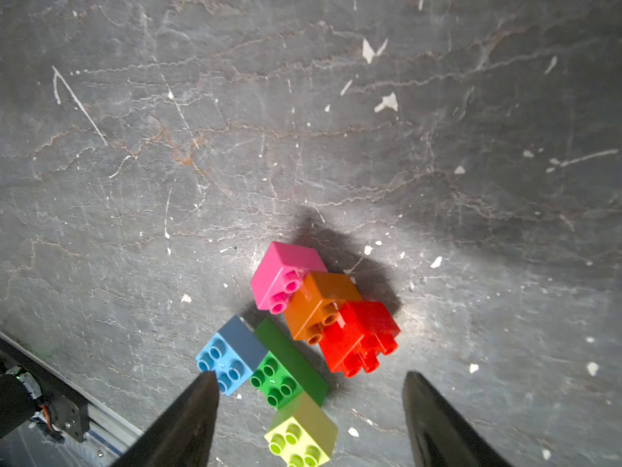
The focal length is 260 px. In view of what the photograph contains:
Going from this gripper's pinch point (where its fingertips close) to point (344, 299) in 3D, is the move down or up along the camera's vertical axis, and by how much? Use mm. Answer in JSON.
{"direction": "up", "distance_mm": 19}

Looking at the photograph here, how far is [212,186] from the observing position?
0.179m

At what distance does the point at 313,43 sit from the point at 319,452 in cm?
21.1

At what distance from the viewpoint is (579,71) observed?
102mm

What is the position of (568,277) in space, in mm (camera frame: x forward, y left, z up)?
(120, -120, -19)

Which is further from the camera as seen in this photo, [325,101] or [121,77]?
[121,77]

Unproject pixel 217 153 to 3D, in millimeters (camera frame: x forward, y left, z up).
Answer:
(171, 61, 49)

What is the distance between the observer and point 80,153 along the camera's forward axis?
8.57 inches

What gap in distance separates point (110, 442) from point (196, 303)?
0.279 metres

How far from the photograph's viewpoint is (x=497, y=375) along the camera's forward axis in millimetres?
143

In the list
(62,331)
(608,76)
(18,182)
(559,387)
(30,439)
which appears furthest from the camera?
(30,439)

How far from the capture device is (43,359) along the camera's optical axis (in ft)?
1.130

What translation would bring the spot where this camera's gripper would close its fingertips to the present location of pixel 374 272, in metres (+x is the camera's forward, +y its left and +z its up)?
(0.058, -0.035, 0.029)

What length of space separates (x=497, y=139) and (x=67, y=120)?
0.985 feet

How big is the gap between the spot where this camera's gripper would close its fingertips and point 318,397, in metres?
0.095

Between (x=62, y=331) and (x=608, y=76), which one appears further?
(x=62, y=331)

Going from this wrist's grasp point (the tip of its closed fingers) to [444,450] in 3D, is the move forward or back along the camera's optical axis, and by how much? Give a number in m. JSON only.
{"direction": "back", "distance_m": 0.028}

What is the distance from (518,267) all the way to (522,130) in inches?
2.36

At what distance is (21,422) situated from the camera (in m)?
0.330

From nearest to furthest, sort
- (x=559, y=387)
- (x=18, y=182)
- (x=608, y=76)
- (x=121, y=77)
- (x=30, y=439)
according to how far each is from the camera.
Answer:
(x=608, y=76) < (x=559, y=387) < (x=121, y=77) < (x=18, y=182) < (x=30, y=439)

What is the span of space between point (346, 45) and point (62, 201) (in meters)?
0.279

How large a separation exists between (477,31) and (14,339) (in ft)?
1.905

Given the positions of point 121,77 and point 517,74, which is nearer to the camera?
point 517,74

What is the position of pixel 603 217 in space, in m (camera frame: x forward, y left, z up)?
(0.110, -0.126, 0.006)

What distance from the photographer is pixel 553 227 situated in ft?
0.385

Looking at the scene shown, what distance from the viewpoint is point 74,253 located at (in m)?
0.258

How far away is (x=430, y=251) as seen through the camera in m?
0.139
